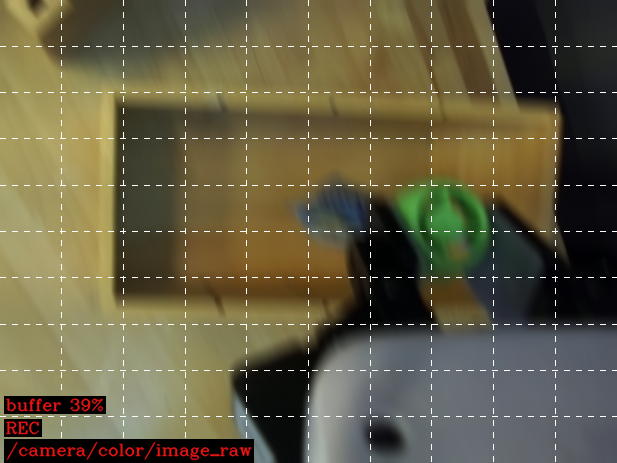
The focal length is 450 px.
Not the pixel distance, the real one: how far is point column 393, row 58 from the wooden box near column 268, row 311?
approx 8.8 in

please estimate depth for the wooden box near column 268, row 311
It's 10.2 in away.

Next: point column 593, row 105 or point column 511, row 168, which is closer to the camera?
Point column 511, row 168 is nearer the lens.

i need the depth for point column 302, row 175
The camera is 13.1 in from point column 302, row 175.

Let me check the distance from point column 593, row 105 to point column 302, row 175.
It comes to 14.8 in.

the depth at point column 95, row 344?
Depth: 11.6 in.

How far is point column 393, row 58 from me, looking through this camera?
Looks like 14.0 in.

